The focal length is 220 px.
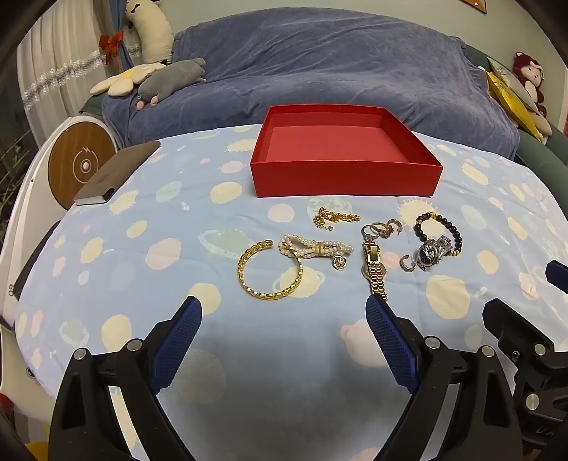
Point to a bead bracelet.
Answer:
(440, 233)

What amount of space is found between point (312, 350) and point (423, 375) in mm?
106

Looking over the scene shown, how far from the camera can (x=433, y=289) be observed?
0.168 m

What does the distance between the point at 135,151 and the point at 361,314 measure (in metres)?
0.554

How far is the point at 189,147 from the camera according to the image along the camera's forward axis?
0.407 m

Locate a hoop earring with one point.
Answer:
[408, 265]

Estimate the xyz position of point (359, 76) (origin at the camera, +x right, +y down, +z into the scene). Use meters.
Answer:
(0.356, -0.740, 0.831)

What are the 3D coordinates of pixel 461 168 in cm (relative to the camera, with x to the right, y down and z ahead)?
(32.5, -11.7, 29.9)

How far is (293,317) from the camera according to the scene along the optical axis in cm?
16.7

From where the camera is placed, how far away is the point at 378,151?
1.109 feet

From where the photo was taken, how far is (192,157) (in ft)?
1.214

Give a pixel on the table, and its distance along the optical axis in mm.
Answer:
(141, 249), 229 mm

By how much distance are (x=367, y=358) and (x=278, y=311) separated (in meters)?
0.081

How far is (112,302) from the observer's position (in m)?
0.180

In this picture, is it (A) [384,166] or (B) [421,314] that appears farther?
(A) [384,166]

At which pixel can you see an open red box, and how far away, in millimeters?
[345, 177], 243 millimeters

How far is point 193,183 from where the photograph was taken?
0.311 m

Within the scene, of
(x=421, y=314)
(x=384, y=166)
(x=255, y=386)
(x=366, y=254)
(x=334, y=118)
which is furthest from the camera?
(x=334, y=118)

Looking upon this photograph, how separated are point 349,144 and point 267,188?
19.6cm

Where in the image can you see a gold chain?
[334,217]

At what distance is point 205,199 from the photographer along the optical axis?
0.922ft

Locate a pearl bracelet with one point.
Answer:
(315, 249)
